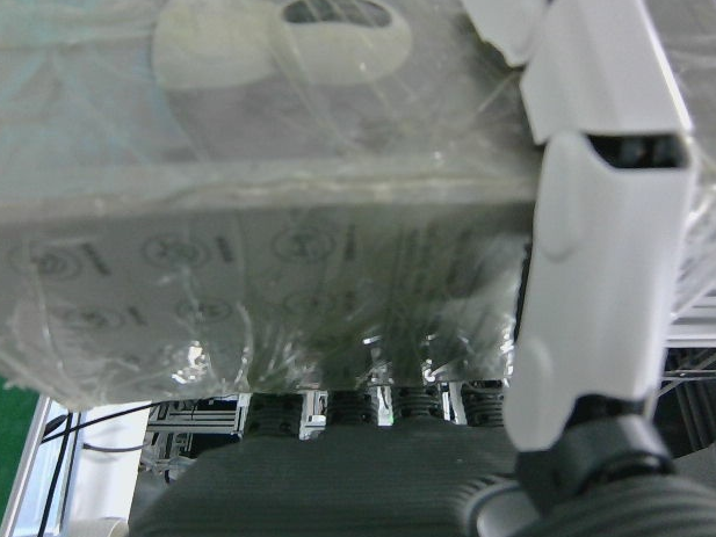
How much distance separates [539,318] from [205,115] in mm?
102

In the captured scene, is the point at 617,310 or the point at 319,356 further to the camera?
the point at 319,356

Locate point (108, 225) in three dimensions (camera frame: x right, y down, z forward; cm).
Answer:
(-6.3, -1.1, 13.5)

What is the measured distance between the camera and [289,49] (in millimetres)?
160

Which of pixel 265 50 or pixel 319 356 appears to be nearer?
pixel 265 50

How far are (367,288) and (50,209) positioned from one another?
0.289ft

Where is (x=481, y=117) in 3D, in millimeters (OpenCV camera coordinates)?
(34, -42, 150)

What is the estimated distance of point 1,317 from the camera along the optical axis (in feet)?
0.533

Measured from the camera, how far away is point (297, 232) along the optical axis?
0.143 meters

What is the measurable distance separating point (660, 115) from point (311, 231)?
0.084 m

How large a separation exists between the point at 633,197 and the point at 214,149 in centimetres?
10.0

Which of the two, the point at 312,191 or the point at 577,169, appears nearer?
the point at 577,169

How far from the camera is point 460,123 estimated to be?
0.488 feet

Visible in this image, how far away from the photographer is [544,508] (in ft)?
0.374

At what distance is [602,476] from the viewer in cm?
10.6

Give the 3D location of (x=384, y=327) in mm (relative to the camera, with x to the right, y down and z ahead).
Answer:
(9, 20, 185)

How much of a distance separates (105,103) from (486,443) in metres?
0.146

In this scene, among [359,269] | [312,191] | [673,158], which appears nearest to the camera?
[673,158]

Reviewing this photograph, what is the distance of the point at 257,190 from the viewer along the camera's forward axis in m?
0.133

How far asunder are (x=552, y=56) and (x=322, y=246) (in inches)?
2.91

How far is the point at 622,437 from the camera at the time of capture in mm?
108

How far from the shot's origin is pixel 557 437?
0.381 feet

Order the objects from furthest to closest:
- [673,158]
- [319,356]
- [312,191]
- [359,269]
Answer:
[319,356] → [359,269] → [312,191] → [673,158]
